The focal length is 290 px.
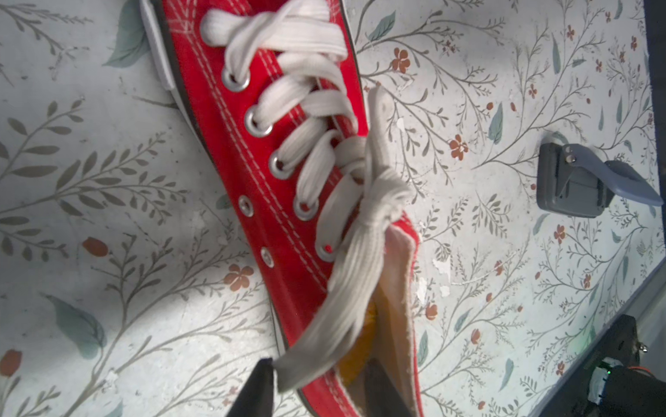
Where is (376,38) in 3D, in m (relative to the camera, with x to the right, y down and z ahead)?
(0.027, -0.100, 0.184)

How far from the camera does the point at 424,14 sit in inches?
8.02

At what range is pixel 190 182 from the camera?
0.438 ft

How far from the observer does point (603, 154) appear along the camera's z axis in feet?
1.112

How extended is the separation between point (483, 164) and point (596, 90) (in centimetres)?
20.1

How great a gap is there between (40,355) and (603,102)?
1.634 feet

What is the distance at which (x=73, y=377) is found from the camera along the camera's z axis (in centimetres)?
11.3

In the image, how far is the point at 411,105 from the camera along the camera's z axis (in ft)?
0.657

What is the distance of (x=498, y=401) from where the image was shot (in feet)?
0.849

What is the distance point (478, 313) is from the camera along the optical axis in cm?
24.2

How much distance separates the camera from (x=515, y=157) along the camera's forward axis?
0.851 feet

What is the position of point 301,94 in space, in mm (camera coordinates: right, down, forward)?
(-11, -37, 99)

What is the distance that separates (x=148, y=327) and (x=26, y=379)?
0.044 meters

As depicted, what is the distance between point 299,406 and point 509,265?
0.673 ft

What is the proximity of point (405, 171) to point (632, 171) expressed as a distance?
25.5cm

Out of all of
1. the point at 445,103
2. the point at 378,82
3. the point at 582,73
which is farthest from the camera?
the point at 582,73

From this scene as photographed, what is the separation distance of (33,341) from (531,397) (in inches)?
14.65

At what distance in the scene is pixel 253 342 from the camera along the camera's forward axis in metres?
0.151

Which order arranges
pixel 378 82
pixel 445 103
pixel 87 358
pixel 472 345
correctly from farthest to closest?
pixel 472 345 > pixel 445 103 > pixel 378 82 > pixel 87 358

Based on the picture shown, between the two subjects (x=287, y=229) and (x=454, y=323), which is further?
(x=454, y=323)

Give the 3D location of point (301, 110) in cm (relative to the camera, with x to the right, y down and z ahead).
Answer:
(-1.1, -3.2, 10.0)

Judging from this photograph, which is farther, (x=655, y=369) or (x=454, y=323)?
(x=655, y=369)
